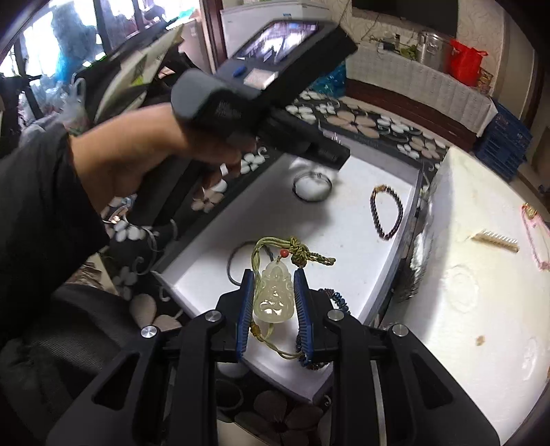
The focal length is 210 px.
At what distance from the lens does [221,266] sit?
0.201 meters

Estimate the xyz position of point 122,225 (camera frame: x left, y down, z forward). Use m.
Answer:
(0.211, 0.001, 0.247)

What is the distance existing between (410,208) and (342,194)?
8.4 centimetres

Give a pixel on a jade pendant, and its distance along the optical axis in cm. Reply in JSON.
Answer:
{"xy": [274, 294], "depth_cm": 12.1}

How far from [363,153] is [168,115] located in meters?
0.258

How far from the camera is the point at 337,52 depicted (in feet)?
0.314

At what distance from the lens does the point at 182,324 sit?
0.563 feet

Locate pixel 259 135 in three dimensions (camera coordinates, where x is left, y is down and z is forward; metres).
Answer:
(0.007, -0.053, 0.117)

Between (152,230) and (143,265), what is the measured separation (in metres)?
0.049

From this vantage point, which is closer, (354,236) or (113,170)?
(113,170)

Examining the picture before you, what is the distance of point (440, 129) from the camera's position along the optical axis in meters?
1.049

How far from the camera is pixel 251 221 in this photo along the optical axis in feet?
0.751

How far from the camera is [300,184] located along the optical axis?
254 mm

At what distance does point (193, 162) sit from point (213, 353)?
120 mm

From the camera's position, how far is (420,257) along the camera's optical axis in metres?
0.137

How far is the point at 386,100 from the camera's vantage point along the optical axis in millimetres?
1215

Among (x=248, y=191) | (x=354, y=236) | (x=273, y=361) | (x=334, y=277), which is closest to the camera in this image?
(x=273, y=361)

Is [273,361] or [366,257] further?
[366,257]
